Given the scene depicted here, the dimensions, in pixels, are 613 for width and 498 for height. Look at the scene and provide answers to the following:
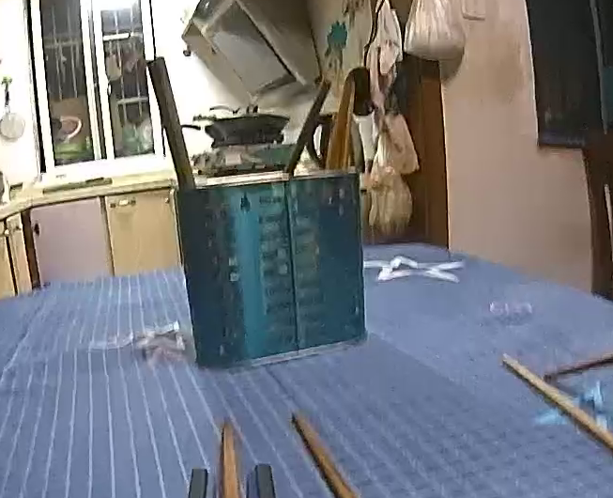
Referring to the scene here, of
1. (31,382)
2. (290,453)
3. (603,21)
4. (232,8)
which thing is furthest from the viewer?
(232,8)

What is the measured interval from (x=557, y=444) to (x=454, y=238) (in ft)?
4.46

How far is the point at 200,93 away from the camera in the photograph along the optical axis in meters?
3.42

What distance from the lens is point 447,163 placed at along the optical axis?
5.156ft

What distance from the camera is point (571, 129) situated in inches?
70.68

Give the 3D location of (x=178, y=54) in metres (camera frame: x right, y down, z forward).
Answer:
(-0.756, -1.241, 3.417)

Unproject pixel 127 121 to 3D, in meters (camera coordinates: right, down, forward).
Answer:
(-1.106, -0.835, 3.488)

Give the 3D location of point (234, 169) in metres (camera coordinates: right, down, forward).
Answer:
(-0.278, -0.316, 2.259)

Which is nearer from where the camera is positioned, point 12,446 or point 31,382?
point 12,446

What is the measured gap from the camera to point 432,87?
1.55 metres

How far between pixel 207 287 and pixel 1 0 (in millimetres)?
3472

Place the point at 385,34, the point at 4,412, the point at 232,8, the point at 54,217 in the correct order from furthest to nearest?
the point at 54,217 → the point at 232,8 → the point at 385,34 → the point at 4,412

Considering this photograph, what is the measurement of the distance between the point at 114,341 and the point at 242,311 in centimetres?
16.1

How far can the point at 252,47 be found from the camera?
2.56 metres

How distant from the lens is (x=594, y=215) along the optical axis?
1768mm

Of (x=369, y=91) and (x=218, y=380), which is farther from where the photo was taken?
(x=369, y=91)

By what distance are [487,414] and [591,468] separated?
0.08m

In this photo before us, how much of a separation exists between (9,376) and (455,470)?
0.37m

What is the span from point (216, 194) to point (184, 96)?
325.0 centimetres

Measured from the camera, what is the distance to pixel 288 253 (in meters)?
0.44

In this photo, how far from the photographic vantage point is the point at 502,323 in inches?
19.76

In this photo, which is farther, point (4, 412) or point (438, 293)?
point (438, 293)

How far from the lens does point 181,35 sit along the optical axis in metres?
3.30
